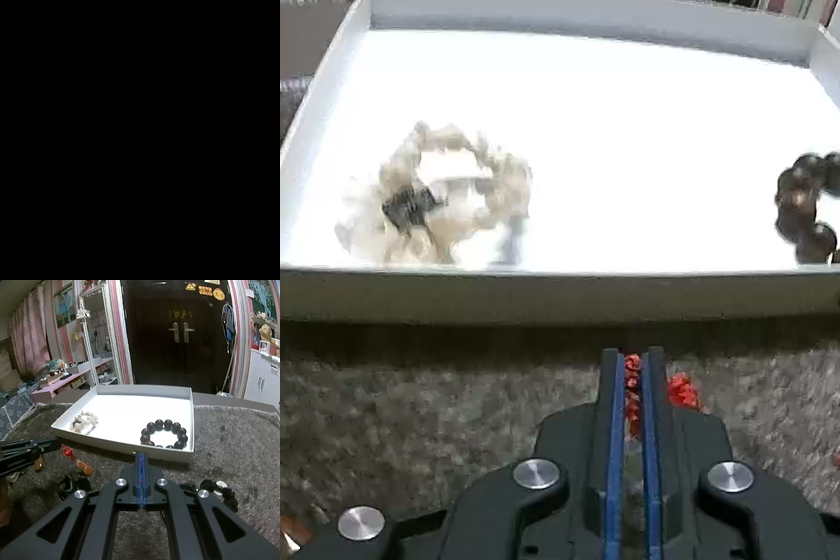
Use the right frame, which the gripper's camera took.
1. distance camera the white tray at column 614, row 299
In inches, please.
Looks like 7.9 inches.
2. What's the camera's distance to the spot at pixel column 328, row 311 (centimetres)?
19.3 centimetres from the camera.
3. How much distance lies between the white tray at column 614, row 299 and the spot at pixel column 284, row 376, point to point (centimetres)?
That's roughly 12.4 centimetres.
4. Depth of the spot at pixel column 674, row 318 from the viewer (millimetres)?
About 215 millimetres.
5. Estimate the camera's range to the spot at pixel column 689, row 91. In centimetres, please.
It's roughly 32.8 centimetres from the lens.
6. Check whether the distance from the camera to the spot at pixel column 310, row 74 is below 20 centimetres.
No
